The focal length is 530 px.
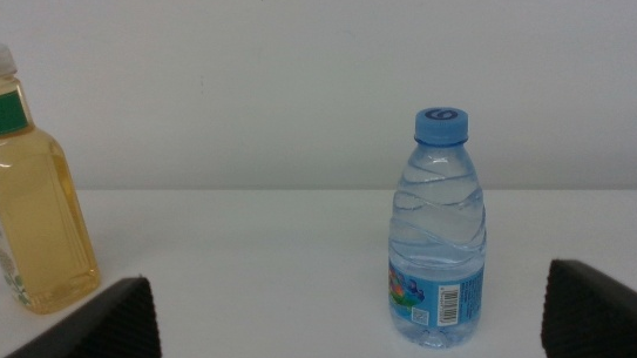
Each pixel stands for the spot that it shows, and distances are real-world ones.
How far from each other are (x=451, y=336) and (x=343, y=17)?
365 mm

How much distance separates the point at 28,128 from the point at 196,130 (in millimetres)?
272

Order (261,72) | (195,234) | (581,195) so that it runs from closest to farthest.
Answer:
(195,234) → (581,195) → (261,72)

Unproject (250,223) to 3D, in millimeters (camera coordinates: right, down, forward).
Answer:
(-70, 46, 548)

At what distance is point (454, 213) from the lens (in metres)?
0.329

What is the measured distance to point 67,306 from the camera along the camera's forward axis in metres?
0.446

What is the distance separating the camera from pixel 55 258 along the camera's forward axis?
0.433 m

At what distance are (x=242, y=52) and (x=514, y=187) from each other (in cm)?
36.8

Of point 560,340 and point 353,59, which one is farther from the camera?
point 353,59

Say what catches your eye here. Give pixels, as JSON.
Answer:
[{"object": "water bottle", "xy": [438, 231]}]

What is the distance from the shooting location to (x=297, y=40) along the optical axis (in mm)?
598

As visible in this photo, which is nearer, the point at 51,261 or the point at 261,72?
the point at 51,261

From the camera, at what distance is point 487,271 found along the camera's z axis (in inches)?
17.92

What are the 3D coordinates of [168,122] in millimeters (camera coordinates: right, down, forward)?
(-185, -69, 660)

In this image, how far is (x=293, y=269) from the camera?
1.552ft

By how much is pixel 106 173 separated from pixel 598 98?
60.7cm

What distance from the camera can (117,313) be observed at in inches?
4.01

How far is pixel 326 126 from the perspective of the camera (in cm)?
64.3
